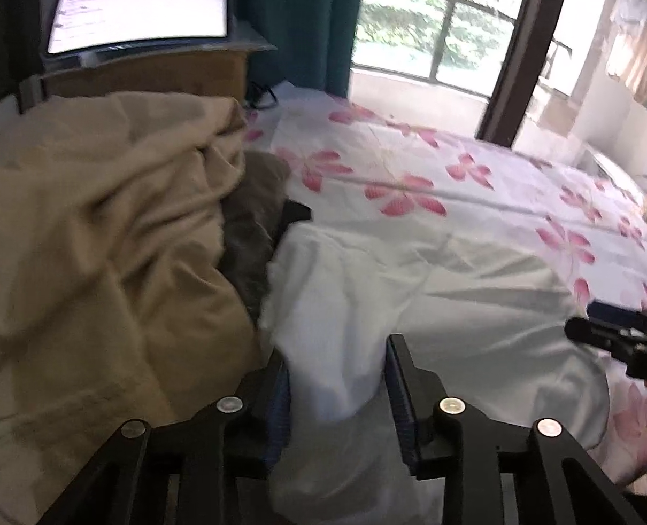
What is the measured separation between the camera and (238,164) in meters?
0.229

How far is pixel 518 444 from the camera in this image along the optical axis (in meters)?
0.061

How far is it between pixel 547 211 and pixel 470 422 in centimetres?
47.8

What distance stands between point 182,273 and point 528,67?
71.9cm

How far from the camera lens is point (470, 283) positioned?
19.3cm

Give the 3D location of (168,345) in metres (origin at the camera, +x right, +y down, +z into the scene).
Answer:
(-0.060, 0.032, 0.114)

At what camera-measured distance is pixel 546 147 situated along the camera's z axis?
1.881 meters

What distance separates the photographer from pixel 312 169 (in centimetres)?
38.4

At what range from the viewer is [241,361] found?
0.447 ft

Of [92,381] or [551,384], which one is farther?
[551,384]

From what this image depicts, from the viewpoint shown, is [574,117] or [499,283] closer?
[499,283]

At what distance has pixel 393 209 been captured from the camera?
35.2 cm

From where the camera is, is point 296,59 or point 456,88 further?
point 456,88

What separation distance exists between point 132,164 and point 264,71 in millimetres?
451

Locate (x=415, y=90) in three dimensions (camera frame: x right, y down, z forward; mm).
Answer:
(544, -1036, 1739)

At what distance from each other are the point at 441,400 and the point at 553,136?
252.7cm

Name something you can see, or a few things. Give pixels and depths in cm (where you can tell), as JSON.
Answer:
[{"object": "lit tablet", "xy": [141, 4]}, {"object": "cardboard box", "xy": [157, 79], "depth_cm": 31.0}, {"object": "grey garment", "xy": [253, 239], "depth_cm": 18.8}, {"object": "white garment", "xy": [424, 292]}, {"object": "flowered bedsheet", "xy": [398, 164], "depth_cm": 43.1}]

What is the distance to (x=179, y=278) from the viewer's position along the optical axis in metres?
0.133
